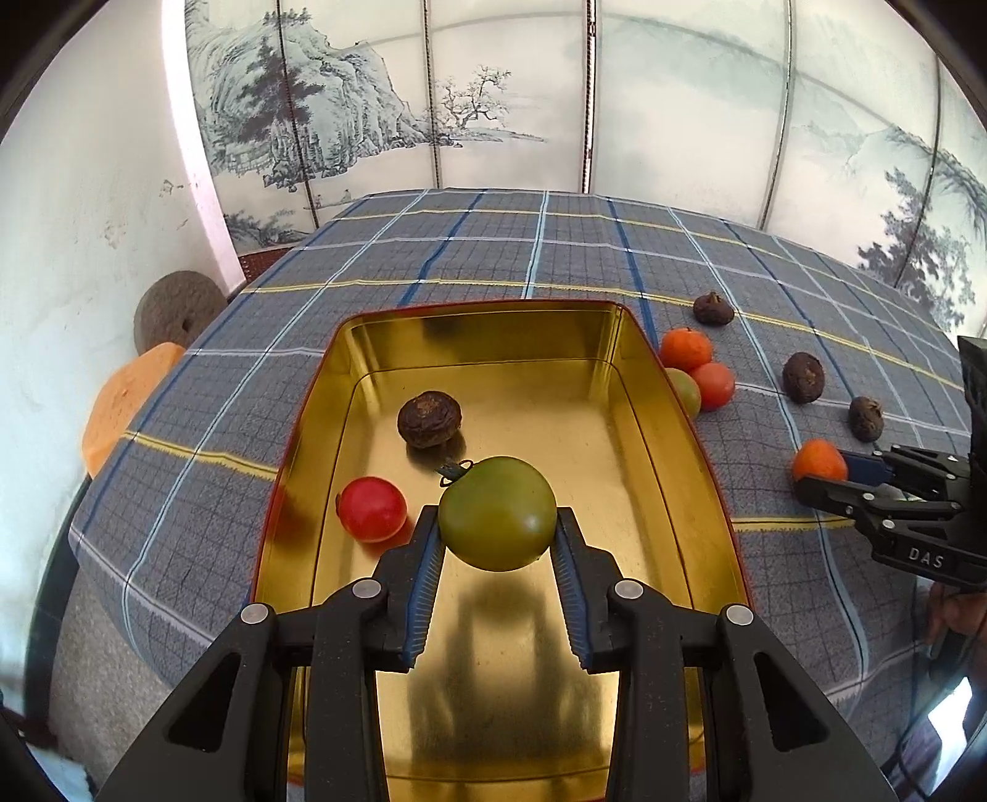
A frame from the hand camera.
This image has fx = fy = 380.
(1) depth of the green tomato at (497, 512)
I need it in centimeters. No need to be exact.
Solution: roughly 10 cm
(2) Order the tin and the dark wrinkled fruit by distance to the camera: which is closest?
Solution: the tin
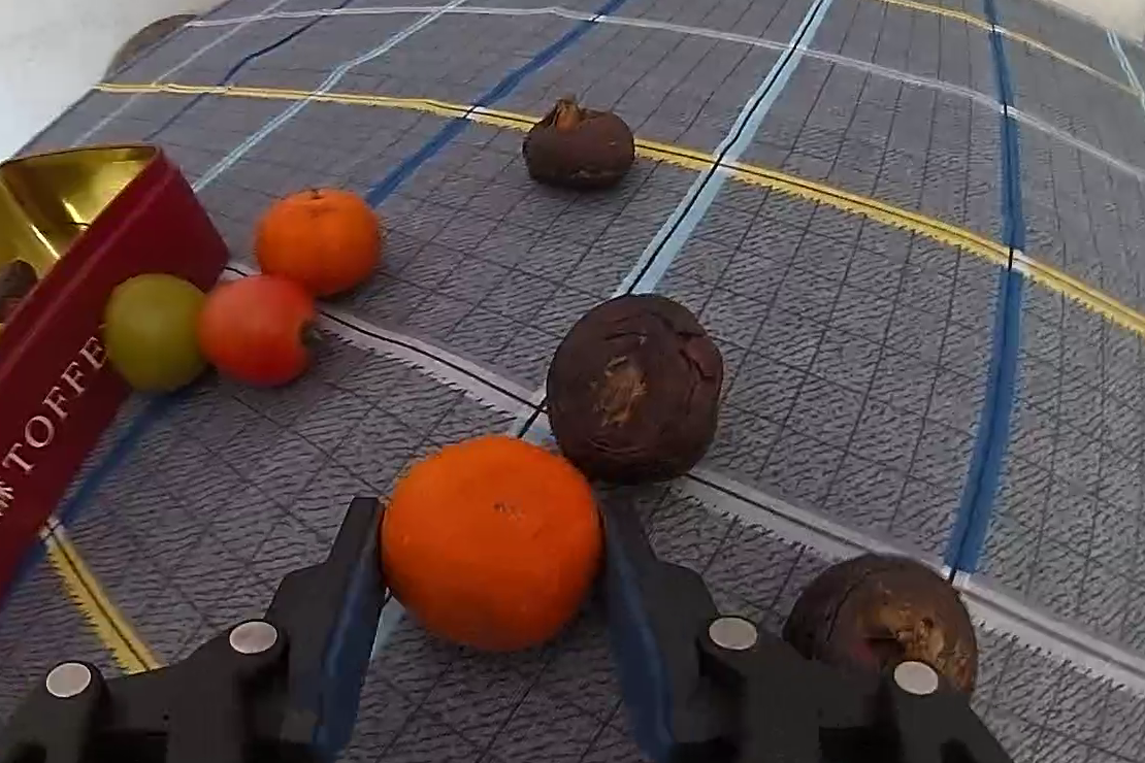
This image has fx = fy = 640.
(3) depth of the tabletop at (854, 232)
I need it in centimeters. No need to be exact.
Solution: roughly 17 cm
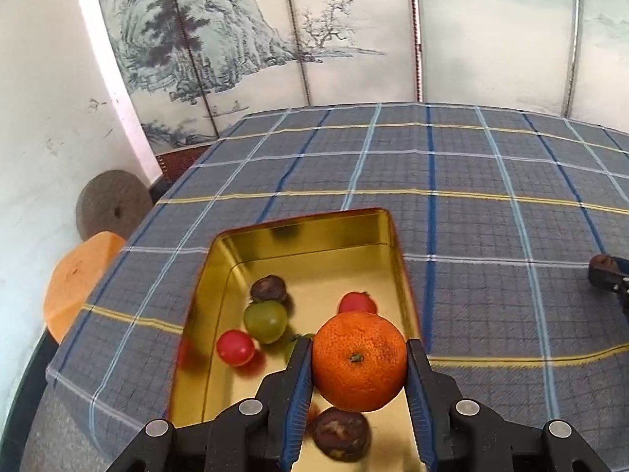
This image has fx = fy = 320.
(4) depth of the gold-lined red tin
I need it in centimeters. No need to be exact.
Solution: roughly 30 cm
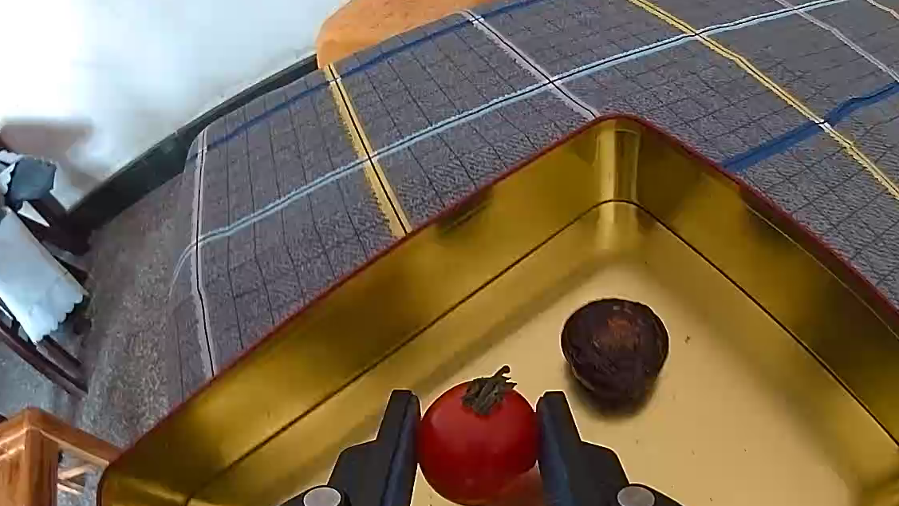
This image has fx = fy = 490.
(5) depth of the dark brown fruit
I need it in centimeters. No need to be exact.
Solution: roughly 14 cm
